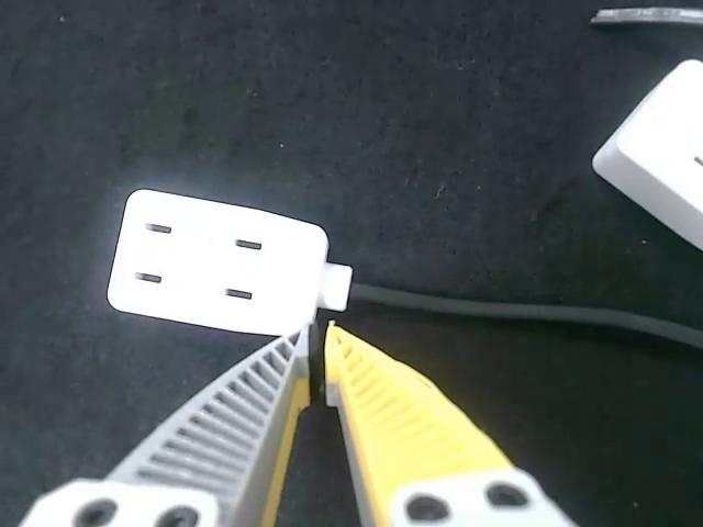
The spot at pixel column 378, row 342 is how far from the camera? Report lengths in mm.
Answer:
That's 132 mm.
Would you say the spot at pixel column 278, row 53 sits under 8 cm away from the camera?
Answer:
no
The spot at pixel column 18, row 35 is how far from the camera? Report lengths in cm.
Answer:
About 13.7 cm from the camera.
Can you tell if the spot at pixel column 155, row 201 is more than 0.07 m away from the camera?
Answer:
yes
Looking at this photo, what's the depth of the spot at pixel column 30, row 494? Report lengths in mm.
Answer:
It's about 130 mm away.
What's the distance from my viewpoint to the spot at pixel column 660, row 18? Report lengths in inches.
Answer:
I'd say 5.4 in.
